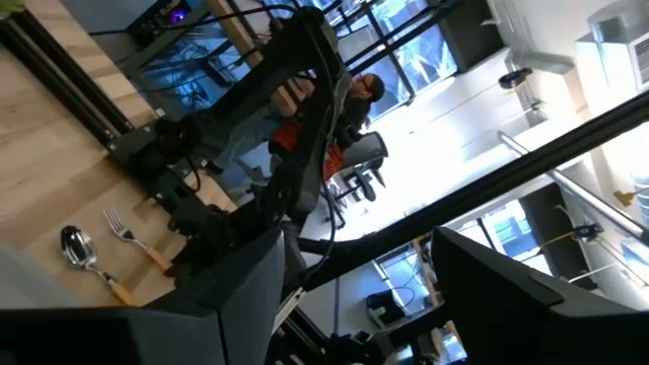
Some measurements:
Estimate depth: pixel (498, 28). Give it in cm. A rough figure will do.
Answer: ~423cm
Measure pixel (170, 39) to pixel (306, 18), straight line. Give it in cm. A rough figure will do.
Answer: ~155cm
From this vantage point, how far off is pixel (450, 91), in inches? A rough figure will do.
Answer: ~172in
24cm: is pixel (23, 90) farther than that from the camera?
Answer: Yes
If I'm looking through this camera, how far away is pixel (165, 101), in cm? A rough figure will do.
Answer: ~202cm
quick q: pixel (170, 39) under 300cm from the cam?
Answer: Yes
